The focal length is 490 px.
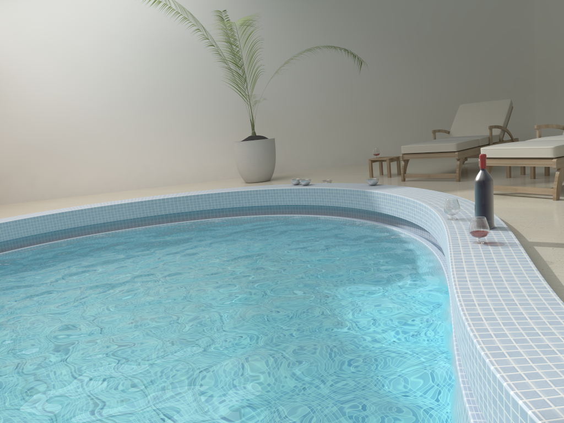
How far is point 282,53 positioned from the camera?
8.31 m

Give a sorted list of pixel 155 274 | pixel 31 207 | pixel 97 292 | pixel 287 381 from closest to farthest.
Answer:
pixel 287 381, pixel 97 292, pixel 155 274, pixel 31 207

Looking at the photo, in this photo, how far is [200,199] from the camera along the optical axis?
608 cm

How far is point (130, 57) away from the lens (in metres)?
7.97

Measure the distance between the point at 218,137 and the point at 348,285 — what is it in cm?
572

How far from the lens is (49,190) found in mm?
8115

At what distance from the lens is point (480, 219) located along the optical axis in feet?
8.24

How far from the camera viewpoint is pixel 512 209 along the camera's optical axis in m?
3.72

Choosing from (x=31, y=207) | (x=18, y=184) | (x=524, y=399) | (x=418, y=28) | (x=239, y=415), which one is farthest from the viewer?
(x=418, y=28)

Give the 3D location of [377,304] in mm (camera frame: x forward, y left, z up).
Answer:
(2770, -539, -526)

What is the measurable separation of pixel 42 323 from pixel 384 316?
2.06m

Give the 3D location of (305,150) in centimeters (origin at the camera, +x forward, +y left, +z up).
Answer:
(861, -41, 107)

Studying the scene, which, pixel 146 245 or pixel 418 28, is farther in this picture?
pixel 418 28

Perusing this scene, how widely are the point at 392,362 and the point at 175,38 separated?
23.7 feet

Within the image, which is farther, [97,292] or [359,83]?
[359,83]

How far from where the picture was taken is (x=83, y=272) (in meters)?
4.15

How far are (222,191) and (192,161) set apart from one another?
8.28 ft

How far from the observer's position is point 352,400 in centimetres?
184

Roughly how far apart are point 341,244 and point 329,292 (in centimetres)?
121

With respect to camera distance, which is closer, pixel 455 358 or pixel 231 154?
pixel 455 358

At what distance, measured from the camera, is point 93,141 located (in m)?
8.09

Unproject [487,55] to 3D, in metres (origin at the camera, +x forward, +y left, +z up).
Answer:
(8.82, -3.70, 2.81)

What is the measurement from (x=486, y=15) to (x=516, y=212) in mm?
6485
